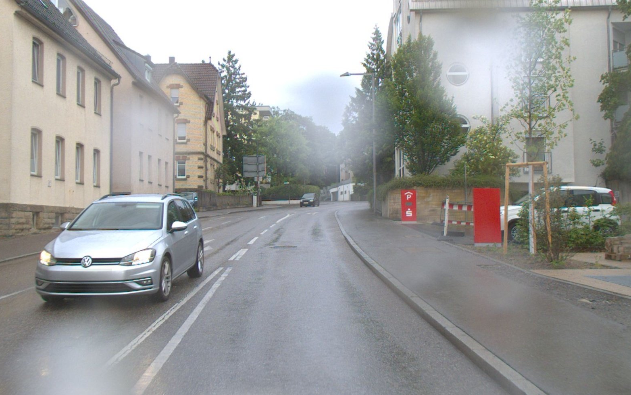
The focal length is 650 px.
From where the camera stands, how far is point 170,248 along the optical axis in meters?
9.08

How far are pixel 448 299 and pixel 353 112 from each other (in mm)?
40190

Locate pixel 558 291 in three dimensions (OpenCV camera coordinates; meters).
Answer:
(3.47, 1.28, 9.47)

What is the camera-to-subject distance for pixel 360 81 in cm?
4728

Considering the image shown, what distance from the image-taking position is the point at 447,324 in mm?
7100

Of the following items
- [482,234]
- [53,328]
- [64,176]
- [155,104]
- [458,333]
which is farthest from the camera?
[155,104]

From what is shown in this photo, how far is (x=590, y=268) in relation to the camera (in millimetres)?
11433

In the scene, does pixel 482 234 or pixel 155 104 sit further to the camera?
pixel 155 104

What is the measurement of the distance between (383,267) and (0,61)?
50.1ft

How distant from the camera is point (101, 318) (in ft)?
27.2

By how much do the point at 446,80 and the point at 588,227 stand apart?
1998cm

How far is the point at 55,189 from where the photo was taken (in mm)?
23902

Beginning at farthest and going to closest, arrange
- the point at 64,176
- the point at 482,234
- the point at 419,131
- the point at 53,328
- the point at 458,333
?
the point at 419,131, the point at 64,176, the point at 482,234, the point at 53,328, the point at 458,333

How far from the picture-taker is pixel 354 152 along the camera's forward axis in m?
46.2

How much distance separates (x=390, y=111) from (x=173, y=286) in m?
25.0

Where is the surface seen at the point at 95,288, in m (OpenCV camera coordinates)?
(-2.98, 1.18, 8.77)

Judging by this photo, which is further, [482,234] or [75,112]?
[75,112]

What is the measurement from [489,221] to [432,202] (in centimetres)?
1421

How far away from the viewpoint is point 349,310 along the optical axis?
846cm

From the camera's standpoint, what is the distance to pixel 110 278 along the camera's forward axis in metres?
8.69

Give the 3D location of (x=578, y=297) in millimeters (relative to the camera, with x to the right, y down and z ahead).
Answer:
(3537, 1276, 8917)

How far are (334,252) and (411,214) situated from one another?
42.6 feet

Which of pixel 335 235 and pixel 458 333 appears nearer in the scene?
pixel 458 333
